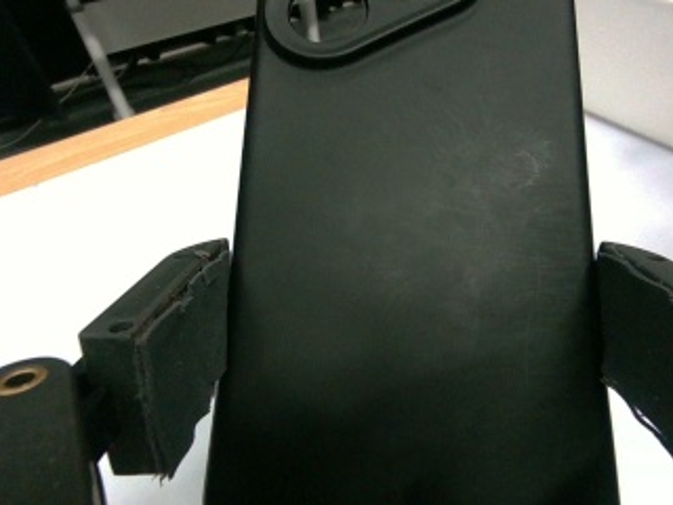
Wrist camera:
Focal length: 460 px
- Work out whether the spot at pixel [28, 428] or the case located at [417, 243] is the more distant one.
A) the spot at pixel [28, 428]
B) the case located at [417, 243]
- B
- what is distance of the spot at pixel [76, 102] to the camera
A) 180.6 centimeters
B) 29.9 centimeters
C) 99.2 centimeters
D) 54.5 centimeters
- A
- Depth-wise, the spot at pixel [205, 335] or the spot at pixel [181, 120]: which comes first?
A) the spot at pixel [181, 120]
B) the spot at pixel [205, 335]
- B
- How far into the scene is the spot at pixel [541, 251], counting from the camera?
A) 4.1 centimeters
B) 8.2 centimeters
C) 1.0 centimeters
D) 2.1 centimeters
- B
- In this picture, how far from the camera is the spot at pixel [390, 59]?
A) 0.9 centimeters
B) 2.0 centimeters
C) 4.2 centimeters
D) 9.1 centimeters
- D
- In this photo, does the spot at pixel [184, 110] lie less than 20 centimeters from the point the shot was taken from?
A) No
B) Yes
- A
